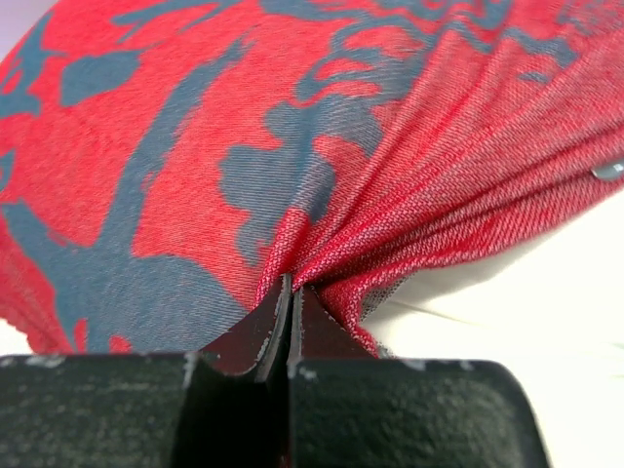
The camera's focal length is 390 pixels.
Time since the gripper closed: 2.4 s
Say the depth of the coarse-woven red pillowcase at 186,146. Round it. 20 centimeters
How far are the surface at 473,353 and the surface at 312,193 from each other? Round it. 9 centimeters
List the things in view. Patterned fabric, gripper jaws, pale surface
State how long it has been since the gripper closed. It has been 2.4 s since the gripper closed.
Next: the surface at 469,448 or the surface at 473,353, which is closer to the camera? The surface at 469,448
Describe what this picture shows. A dark gripper is pinching a bunched-up piece of red fabric with a blue-grey pattern above a pale surface.
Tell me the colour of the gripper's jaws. The gripper's jaws are black.
